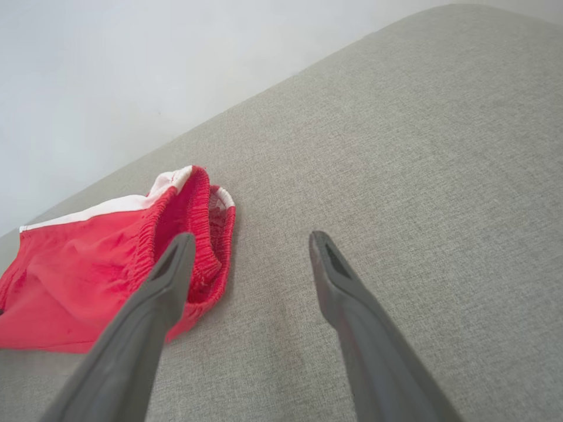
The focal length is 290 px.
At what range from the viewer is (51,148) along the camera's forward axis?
0.542m

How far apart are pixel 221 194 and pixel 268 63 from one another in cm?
37.8

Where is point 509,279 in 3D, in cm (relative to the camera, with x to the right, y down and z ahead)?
(11.5, 3.5, 14.6)

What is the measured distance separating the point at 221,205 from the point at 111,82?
1.375 feet

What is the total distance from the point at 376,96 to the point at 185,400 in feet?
0.953

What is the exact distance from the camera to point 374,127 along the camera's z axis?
251mm

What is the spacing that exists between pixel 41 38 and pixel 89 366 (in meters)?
0.597

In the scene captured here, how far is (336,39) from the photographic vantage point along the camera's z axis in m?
0.523

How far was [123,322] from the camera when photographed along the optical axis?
0.066 metres

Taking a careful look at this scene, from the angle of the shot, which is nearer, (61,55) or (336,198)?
(336,198)

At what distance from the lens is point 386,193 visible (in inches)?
7.96

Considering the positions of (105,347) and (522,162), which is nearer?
(105,347)

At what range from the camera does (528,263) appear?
14.8 centimetres

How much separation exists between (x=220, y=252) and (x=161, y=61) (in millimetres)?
434

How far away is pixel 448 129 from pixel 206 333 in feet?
0.741

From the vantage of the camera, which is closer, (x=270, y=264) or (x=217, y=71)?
(x=270, y=264)

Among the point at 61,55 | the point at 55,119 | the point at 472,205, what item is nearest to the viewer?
the point at 472,205

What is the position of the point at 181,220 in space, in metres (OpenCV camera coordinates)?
(-0.073, 0.007, 0.206)

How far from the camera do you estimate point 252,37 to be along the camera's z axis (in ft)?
1.634

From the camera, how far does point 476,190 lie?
0.182 m

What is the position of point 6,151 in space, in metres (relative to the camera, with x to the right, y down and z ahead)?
(-0.543, -0.120, 0.526)

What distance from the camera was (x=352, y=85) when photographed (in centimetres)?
31.1

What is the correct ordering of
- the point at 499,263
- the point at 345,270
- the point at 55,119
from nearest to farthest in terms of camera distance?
the point at 345,270 < the point at 499,263 < the point at 55,119
